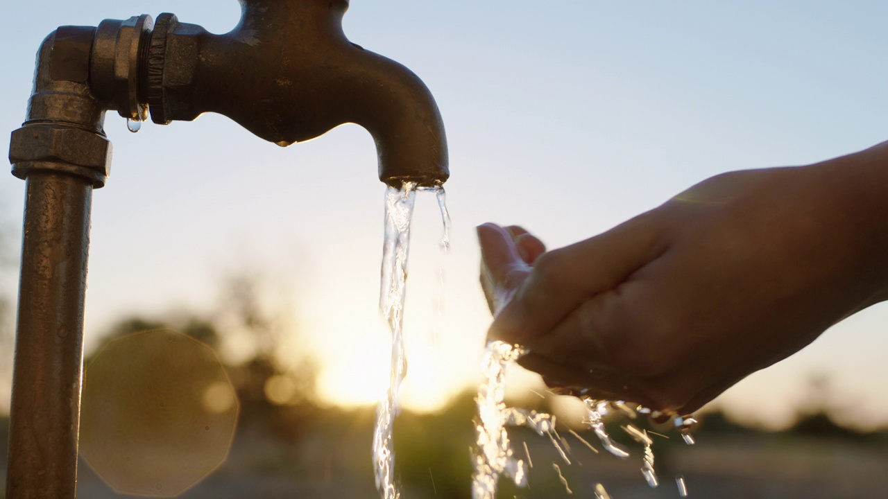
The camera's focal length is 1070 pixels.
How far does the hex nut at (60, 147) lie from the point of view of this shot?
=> 0.348 meters
